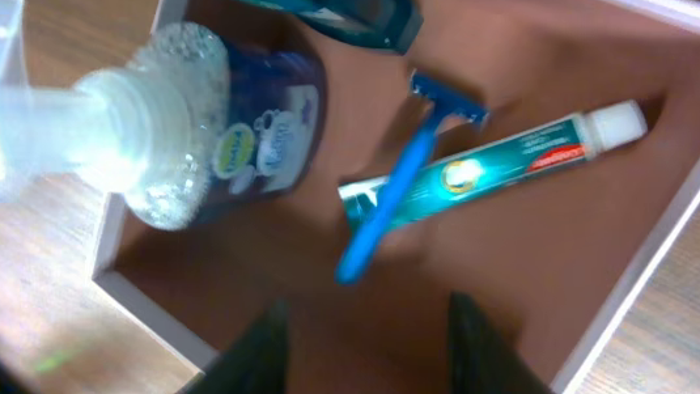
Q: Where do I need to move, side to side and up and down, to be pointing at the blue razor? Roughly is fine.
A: 5 cm to the right and 1 cm up
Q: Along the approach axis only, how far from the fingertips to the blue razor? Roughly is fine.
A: Roughly 13 cm
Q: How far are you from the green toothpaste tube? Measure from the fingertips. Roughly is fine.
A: Roughly 13 cm
